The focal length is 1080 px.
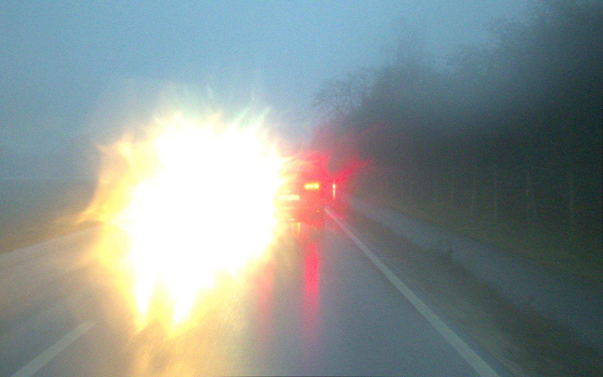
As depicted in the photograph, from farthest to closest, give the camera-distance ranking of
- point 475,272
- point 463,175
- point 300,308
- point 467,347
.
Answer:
point 463,175 → point 300,308 → point 475,272 → point 467,347

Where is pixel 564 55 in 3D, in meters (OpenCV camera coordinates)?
(7.86, -3.82, 31.90)

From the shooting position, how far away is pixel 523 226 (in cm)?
3179

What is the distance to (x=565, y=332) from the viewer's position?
33.9 feet

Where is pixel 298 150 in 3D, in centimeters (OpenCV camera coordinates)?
(-1, -79, 2475)

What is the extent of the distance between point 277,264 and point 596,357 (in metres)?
15.8

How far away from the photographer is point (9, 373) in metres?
7.79

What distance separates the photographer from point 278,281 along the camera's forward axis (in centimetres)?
2477

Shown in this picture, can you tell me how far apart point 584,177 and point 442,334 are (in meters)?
19.4

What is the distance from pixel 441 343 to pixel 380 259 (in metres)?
8.52

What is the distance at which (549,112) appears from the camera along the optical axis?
104 feet

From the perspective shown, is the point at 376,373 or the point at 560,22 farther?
the point at 560,22

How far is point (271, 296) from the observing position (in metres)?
24.7

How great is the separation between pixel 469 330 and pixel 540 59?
2272cm

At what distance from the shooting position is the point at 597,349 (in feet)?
30.0

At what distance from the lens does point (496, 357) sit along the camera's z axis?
29.9 ft

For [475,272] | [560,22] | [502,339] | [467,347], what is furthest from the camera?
[560,22]

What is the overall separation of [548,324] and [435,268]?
718cm

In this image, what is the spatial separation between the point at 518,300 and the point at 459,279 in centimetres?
298

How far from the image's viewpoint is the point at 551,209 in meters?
32.3

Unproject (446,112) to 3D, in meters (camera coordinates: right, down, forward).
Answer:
(6.52, -3.18, 47.86)

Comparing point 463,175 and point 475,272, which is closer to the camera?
point 475,272

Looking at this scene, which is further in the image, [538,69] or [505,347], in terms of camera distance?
[538,69]
